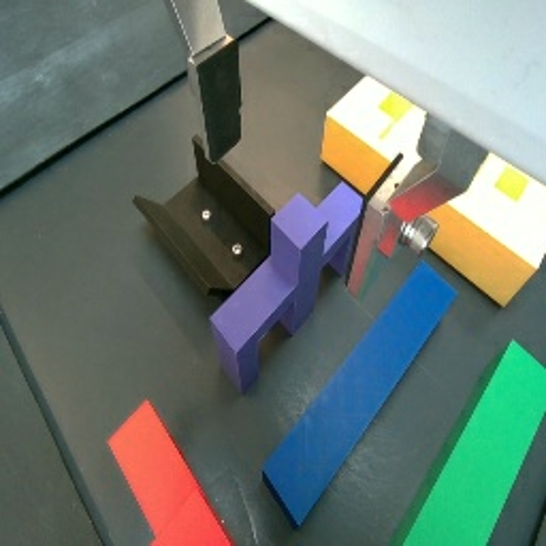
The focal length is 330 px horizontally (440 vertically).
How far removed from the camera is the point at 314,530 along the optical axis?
24.7 centimetres

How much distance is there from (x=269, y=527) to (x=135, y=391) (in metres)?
0.142

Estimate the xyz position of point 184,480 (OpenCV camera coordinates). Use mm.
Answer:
(-50, 95, 200)

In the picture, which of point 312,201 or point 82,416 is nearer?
point 82,416

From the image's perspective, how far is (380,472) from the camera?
264 millimetres

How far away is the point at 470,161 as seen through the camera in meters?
0.082

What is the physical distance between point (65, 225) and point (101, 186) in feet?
0.175

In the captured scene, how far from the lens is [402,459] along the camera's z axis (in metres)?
0.268

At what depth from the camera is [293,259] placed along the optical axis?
244mm

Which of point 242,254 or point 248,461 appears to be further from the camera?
point 242,254

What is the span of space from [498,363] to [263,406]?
195 mm

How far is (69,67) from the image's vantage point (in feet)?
1.366

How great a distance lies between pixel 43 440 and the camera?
0.260m

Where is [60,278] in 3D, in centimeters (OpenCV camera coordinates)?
(-21.4, 0.4, 34.2)

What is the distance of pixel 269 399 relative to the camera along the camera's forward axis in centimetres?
28.9

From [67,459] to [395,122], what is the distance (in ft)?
1.346

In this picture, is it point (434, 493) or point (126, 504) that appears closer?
point (434, 493)

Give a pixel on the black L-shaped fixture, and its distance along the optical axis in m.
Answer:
(210, 225), 0.366 m
